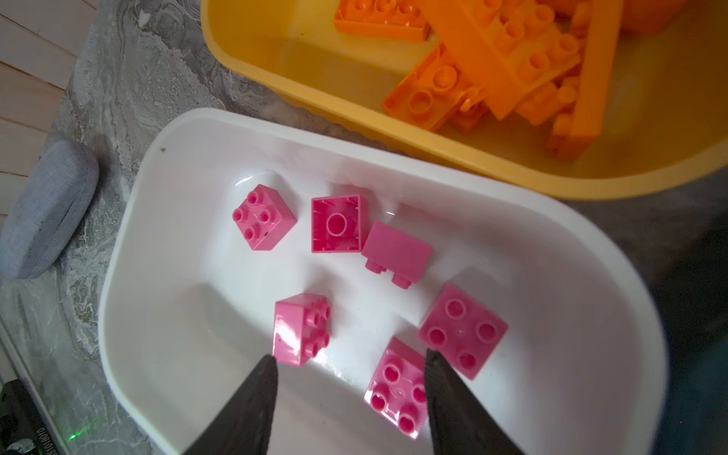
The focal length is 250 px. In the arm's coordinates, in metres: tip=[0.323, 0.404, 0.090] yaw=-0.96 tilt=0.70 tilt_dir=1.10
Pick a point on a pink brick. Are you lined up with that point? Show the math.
Pink brick: pixel (395, 392)
Where the gripper would land if lowered vertically: (383, 325)
Error right in the image ≈ 0.010 m
Error up in the image ≈ -0.028 m
Image right, in the arm's axes = (cos(yaw), sin(yaw)) = (cos(-0.96), sin(-0.96)) = (0.574, -0.819)
Image up, in the arm's axes = (-sin(yaw), cos(yaw)) = (0.819, 0.574)
Move = error right × image right + error up × image up = 0.010 × (0.574, -0.819) + (-0.028) × (0.819, 0.574) = (-0.017, -0.024) m
Goal = tip + move = (0.323, 0.404) + (-0.017, -0.024) = (0.306, 0.380) m
Distance to move = √((-0.017)² + (-0.024)²) = 0.029 m
Lined up (within 0.02 m)? 0.029 ≥ 0.02, so no
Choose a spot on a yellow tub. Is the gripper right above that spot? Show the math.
Yellow tub: pixel (276, 40)
Where the gripper would land if lowered vertically: (383, 325)
Error right in the image ≈ -0.074 m
Error up in the image ≈ 0.193 m
Image right, in the arm's axes = (cos(yaw), sin(yaw)) = (cos(-0.96), sin(-0.96)) = (0.574, -0.819)
Image up, in the arm's axes = (-sin(yaw), cos(yaw)) = (0.819, 0.574)
Move = error right × image right + error up × image up = -0.074 × (0.574, -0.819) + 0.193 × (0.819, 0.574) = (0.116, 0.171) m
Goal = tip + move = (0.323, 0.404) + (0.116, 0.171) = (0.439, 0.575) m
Distance to move = √(0.116² + 0.171²) = 0.207 m
Lined up (within 0.02 m)? 0.207 ≥ 0.02, so no
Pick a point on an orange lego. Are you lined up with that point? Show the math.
Orange lego: pixel (393, 19)
Where the gripper would land if lowered vertically: (383, 325)
Error right in the image ≈ 0.014 m
Error up in the image ≈ 0.181 m
Image right, in the arm's axes = (cos(yaw), sin(yaw)) = (cos(-0.96), sin(-0.96)) = (0.574, -0.819)
Image up, in the arm's axes = (-sin(yaw), cos(yaw)) = (0.819, 0.574)
Move = error right × image right + error up × image up = 0.014 × (0.574, -0.819) + 0.181 × (0.819, 0.574) = (0.156, 0.092) m
Goal = tip + move = (0.323, 0.404) + (0.156, 0.092) = (0.479, 0.496) m
Distance to move = √(0.156² + 0.092²) = 0.181 m
Lined up (within 0.02 m)? 0.181 ≥ 0.02, so no
